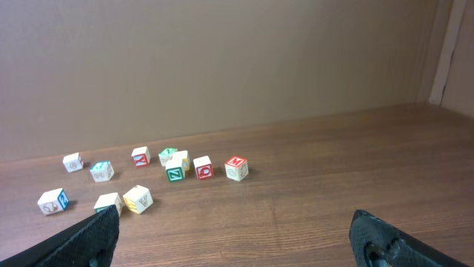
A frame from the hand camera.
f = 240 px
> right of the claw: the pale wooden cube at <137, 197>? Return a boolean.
false
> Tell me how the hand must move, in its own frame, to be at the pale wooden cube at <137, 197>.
left by 154mm, down by 177mm, forward by 227mm
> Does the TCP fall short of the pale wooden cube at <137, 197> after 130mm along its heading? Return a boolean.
true
